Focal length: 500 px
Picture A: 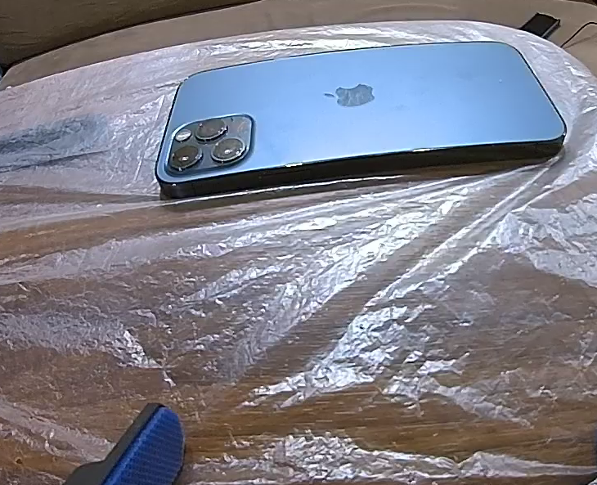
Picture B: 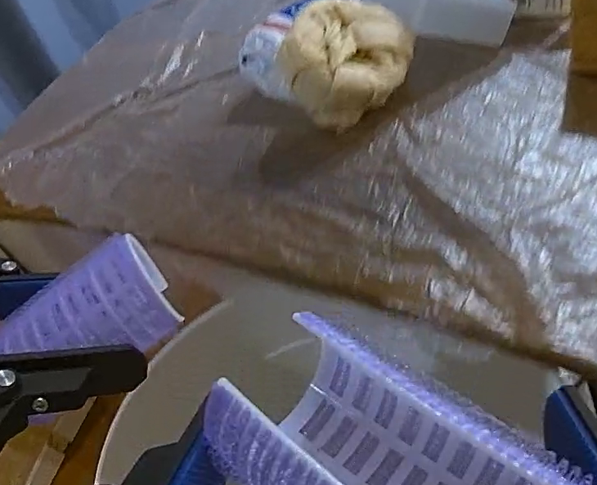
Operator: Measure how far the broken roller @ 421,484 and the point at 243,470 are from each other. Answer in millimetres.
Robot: 35 millimeters
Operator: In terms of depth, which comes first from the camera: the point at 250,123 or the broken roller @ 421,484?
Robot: The broken roller @ 421,484
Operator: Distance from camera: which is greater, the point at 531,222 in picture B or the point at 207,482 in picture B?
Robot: The point at 531,222 in picture B
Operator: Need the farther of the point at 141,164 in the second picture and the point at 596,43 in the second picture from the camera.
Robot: The point at 141,164 in the second picture
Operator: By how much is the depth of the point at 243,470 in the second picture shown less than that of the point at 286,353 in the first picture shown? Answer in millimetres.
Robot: 35 millimeters
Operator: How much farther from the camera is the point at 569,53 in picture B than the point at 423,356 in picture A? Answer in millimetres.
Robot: 84 millimeters
